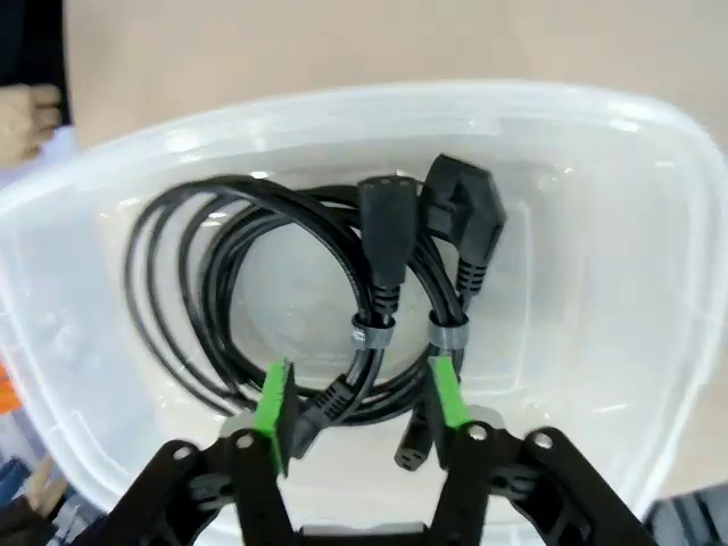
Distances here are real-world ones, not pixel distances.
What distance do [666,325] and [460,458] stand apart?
0.681ft

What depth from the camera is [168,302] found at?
25.8cm

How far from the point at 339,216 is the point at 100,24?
22.4 centimetres

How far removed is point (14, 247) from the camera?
0.166 m

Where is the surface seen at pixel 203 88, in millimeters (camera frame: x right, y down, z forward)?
(-93, -112, 212)

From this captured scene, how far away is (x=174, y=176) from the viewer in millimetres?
226

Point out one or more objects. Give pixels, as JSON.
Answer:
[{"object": "coiled black cable", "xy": [229, 286]}, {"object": "clear plastic bin", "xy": [637, 205]}]

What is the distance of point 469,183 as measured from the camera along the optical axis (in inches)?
6.41

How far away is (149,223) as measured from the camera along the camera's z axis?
0.755 feet

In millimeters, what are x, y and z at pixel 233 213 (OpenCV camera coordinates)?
(-72, -37, 222)

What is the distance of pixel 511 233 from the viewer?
0.206 metres

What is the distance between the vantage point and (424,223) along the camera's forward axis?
0.560 ft

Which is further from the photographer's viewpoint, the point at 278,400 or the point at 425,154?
the point at 425,154

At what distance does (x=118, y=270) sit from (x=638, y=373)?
1.180ft

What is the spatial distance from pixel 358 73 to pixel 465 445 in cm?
18.0

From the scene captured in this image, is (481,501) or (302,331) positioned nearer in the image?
(481,501)

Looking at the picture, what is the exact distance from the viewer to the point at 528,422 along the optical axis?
0.248 m

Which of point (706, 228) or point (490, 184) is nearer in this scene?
point (706, 228)
